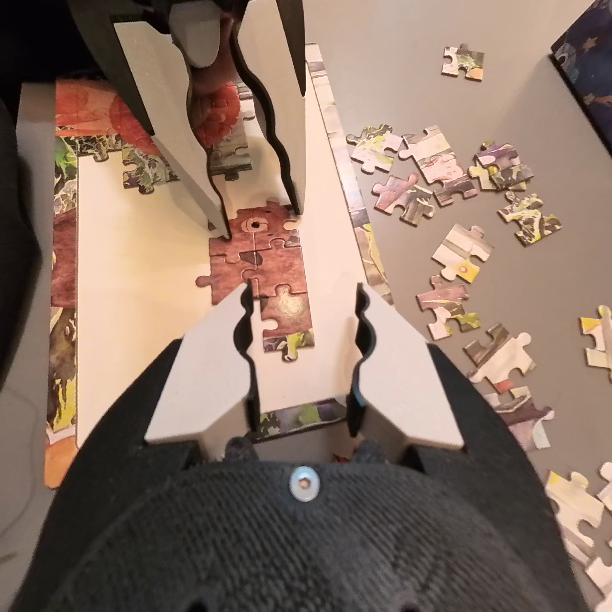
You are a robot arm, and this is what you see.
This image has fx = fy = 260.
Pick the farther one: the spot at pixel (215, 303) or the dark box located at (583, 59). the dark box located at (583, 59)
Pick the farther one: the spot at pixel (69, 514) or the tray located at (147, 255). the tray located at (147, 255)
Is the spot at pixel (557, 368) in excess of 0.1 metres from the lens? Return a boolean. true
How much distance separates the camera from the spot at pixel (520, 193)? about 19.4 centimetres
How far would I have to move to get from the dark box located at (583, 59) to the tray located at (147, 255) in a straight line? about 37.2 centimetres
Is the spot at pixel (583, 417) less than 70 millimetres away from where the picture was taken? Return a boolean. false
